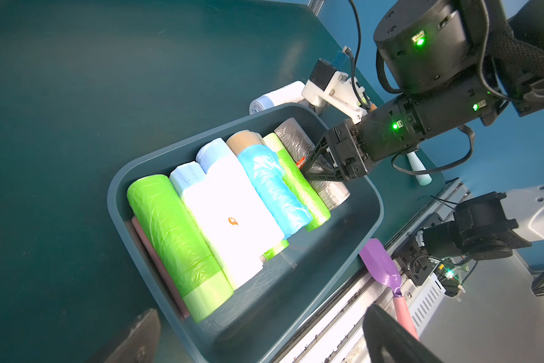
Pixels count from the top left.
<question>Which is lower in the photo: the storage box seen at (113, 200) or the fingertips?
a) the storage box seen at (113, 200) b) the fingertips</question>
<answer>b)</answer>
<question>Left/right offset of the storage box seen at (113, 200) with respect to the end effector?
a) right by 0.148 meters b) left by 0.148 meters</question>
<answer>b)</answer>
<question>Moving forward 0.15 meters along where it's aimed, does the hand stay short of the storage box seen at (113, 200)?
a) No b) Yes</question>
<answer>a)</answer>
